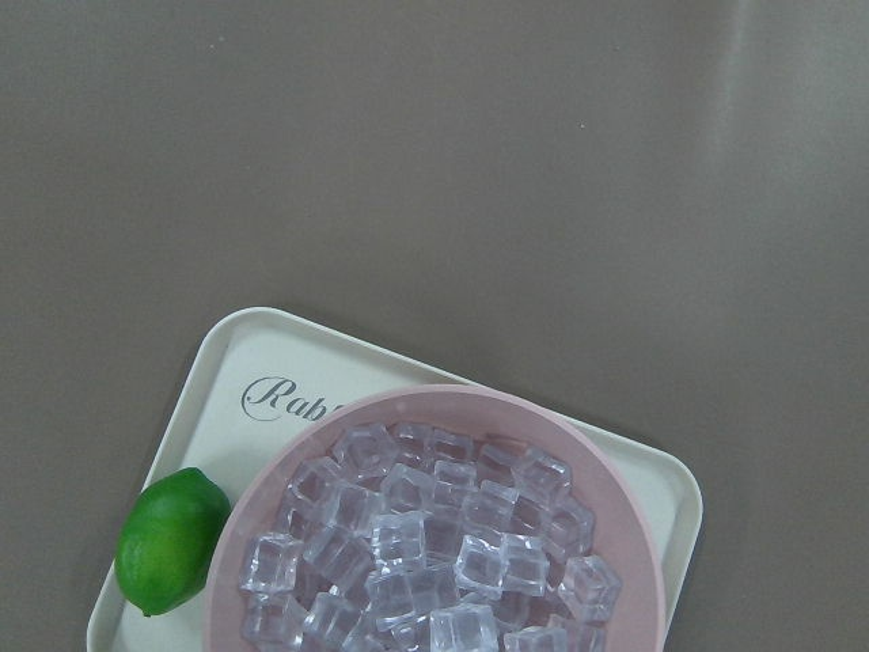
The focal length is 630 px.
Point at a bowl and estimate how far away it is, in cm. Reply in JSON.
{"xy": [481, 413], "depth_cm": 30.8}
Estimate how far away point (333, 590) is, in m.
0.303
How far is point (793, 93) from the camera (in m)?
0.411
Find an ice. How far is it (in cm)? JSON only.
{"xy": [589, 590], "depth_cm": 30.9}
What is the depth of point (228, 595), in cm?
27.4
